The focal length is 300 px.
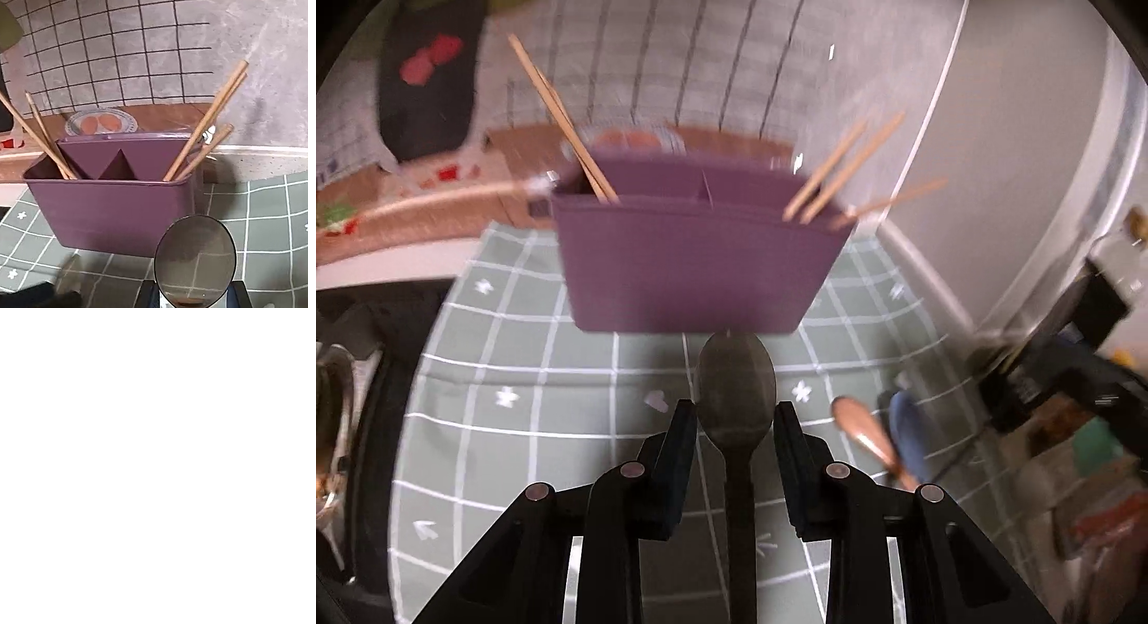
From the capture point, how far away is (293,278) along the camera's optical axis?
240 mm

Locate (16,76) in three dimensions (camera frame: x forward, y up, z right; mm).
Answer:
(420, 129, -216)

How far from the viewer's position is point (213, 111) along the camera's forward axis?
282mm

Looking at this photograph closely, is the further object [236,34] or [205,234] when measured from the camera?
[236,34]

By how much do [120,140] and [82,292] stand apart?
170mm

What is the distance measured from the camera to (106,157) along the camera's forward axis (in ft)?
1.14

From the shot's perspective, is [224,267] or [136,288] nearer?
[224,267]

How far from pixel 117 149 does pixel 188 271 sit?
24.0cm

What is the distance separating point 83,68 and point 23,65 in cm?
10.6

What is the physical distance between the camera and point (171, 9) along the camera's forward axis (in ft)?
1.04

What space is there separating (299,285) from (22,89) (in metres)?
0.46

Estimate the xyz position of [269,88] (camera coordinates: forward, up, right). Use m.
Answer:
(0.329, 0.083, 0.133)

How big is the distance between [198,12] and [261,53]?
86 millimetres

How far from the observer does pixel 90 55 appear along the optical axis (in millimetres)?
374

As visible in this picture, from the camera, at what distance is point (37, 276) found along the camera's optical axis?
309mm

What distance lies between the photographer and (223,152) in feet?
1.25

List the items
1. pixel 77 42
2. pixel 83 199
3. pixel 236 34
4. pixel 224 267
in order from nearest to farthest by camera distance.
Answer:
pixel 224 267, pixel 83 199, pixel 236 34, pixel 77 42

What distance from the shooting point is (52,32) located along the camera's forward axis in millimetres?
369

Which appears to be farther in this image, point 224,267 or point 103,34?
point 103,34

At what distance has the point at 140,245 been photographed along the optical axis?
0.995ft

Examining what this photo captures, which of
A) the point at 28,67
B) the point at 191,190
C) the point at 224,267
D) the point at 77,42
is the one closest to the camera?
the point at 224,267

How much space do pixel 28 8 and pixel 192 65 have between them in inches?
9.65

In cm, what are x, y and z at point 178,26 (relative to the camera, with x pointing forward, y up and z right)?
(32.4, 15.0, 2.4)
